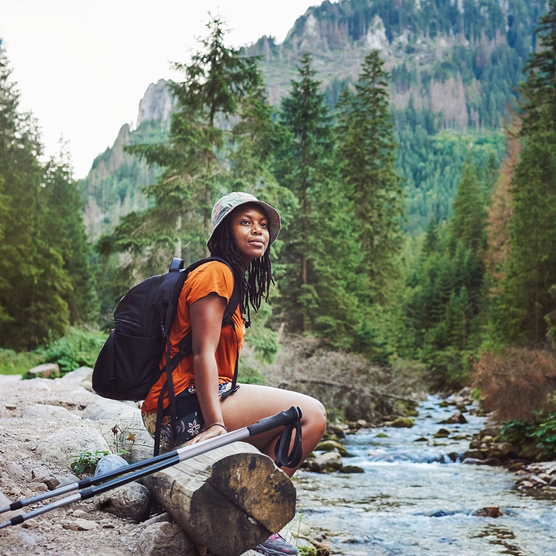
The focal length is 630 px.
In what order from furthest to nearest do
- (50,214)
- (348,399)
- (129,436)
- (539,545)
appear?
(50,214) > (348,399) > (539,545) > (129,436)

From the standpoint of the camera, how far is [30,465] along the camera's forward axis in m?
4.22

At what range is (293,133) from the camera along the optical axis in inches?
1134

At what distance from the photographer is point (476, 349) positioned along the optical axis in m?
29.9

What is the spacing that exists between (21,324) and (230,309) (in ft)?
88.0

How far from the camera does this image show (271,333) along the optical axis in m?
16.0

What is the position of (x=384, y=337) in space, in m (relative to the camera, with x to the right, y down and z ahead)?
(5.45, 3.02, 31.89)

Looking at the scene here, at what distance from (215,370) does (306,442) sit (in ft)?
2.28

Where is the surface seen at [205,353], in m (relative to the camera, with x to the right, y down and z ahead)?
(-0.37, 0.39, 3.17)

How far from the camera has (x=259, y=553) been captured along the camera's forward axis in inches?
123

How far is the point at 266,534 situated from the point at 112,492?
126 centimetres

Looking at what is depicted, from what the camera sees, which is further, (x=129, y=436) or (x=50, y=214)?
(x=50, y=214)

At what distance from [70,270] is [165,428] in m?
34.7

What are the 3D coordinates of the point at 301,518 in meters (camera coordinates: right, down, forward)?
(0.30, 3.02, 7.76)

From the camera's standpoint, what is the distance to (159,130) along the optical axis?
6233 cm

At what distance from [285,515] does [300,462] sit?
665 mm

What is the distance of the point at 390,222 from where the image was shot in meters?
34.5

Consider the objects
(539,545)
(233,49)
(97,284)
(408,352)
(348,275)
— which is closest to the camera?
(539,545)

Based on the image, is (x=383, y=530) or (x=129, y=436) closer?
(x=129, y=436)

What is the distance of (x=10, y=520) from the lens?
2.62 metres

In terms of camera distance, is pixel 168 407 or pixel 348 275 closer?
pixel 168 407

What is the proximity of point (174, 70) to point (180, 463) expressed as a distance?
47.7 feet

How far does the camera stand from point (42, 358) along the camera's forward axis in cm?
1825
